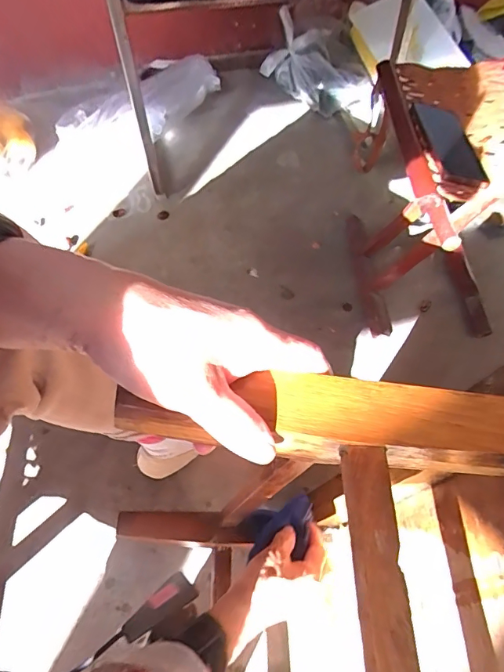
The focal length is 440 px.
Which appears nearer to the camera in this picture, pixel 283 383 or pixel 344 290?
pixel 283 383

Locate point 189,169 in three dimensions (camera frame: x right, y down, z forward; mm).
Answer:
(-150, -398, 1160)

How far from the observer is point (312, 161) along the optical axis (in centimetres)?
113.7

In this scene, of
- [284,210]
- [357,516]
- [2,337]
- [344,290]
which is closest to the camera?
[357,516]

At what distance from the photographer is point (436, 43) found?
1146 mm

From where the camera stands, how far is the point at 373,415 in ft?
0.80

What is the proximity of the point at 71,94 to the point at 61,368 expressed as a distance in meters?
1.20

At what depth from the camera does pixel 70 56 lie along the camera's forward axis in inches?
49.87

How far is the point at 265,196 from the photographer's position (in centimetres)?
105.4

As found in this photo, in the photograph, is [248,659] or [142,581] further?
[142,581]

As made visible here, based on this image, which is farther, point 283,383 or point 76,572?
point 76,572

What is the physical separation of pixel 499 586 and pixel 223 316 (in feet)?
0.95

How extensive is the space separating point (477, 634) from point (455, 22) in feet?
4.76

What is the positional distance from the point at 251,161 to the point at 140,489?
79.5 cm

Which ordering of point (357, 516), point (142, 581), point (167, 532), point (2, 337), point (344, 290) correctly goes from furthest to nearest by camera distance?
point (344, 290)
point (142, 581)
point (167, 532)
point (2, 337)
point (357, 516)

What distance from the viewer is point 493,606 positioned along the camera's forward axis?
0.30m

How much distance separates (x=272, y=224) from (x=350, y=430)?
823mm

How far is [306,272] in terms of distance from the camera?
3.141 ft

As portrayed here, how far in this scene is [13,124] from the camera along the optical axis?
113.1cm

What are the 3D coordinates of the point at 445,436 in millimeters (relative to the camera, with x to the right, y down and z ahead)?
(116, 61, 252)

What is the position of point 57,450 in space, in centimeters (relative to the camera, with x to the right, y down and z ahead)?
(-31.8, 19.2, 72.6)

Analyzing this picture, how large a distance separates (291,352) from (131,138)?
1.02 meters

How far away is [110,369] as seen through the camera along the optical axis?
205 millimetres
